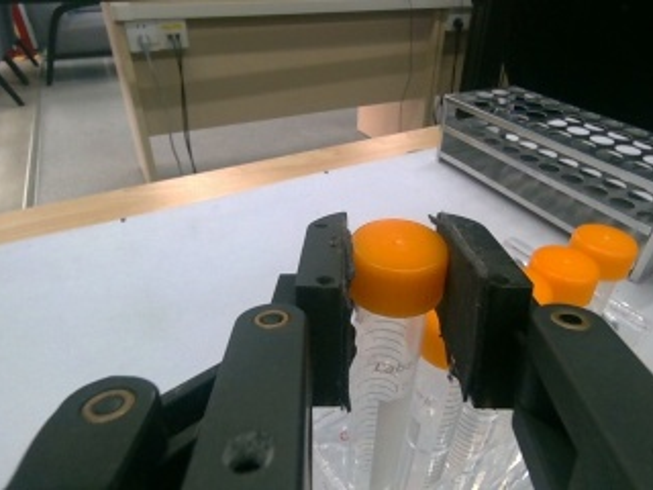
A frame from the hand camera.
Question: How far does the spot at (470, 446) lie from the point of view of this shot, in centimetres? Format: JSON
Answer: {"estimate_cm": 14.0}

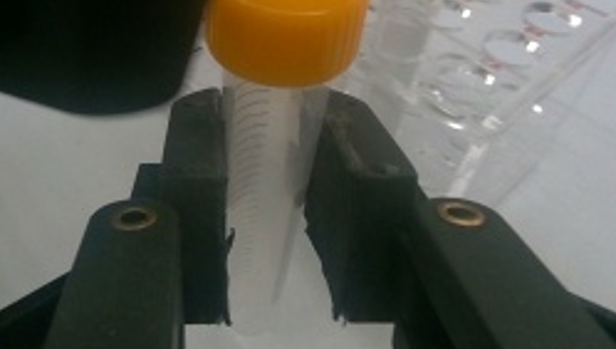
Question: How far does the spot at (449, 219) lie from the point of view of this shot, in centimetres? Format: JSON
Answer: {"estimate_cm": 7.6}

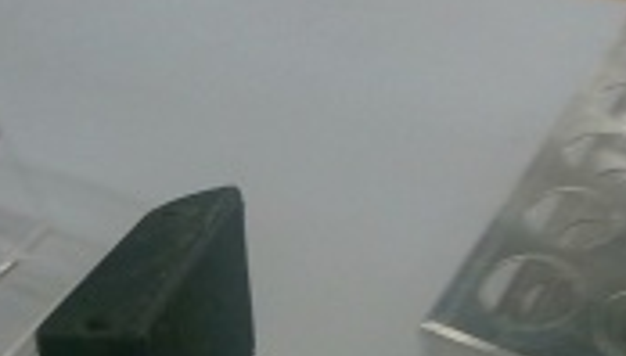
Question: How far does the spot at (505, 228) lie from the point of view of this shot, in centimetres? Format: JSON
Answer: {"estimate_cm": 16.5}

